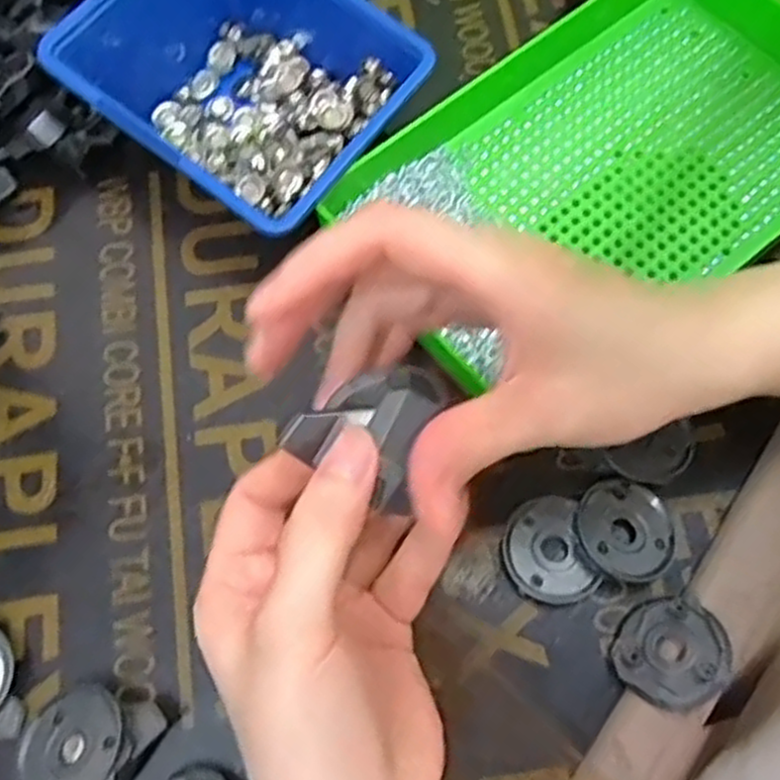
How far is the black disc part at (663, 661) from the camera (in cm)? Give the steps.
Edges: (608, 654), (732, 654)
Actual size ≈ 4.8 cm
Size in the image = 732 - 608 = 124 px
Focal length ≈ 780 px
Distance from the camera = focal length * actual size / size in the image = 780 * 4.8 / 124 = 30.2 cm
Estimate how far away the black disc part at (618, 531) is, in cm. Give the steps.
Edges: (624, 480), (625, 583)
Actual size ≈ 4.3 cm
Size in the image = sqrt((625 - 624)^2 + (583 - 480)^2) = 103 px
Distance from the camera = focal length * actual size / size in the image = 780 * 4.3 / 103 = 32.6 cm
